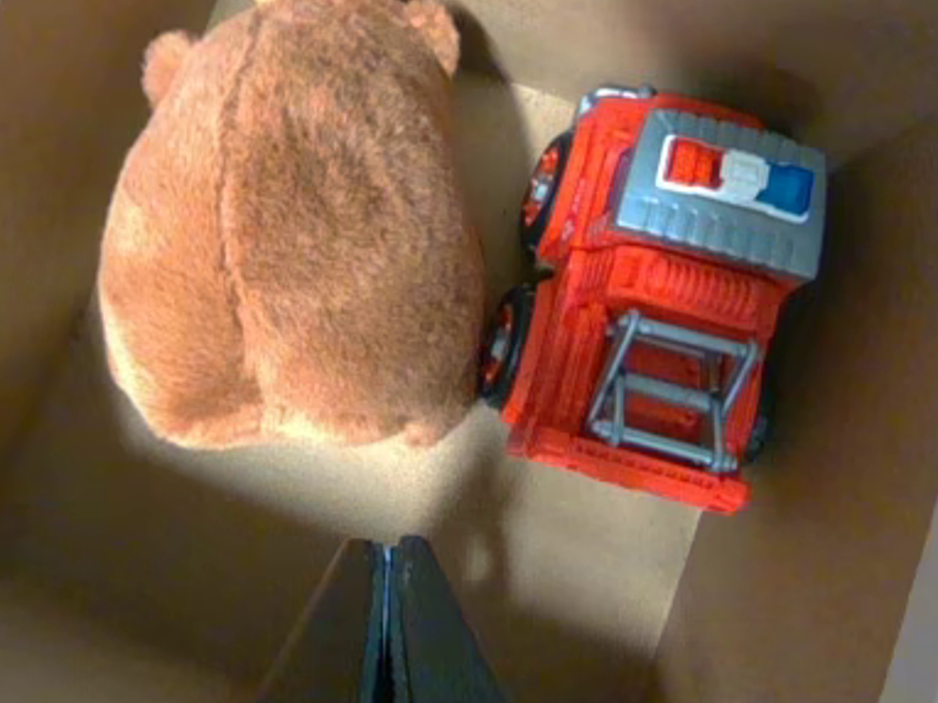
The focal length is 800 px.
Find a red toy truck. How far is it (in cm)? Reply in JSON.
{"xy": [674, 195], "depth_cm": 15.8}
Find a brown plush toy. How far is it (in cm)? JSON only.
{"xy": [293, 251], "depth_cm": 13.6}
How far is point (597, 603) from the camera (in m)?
0.21
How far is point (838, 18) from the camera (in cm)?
15.2
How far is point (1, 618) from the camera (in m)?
0.19
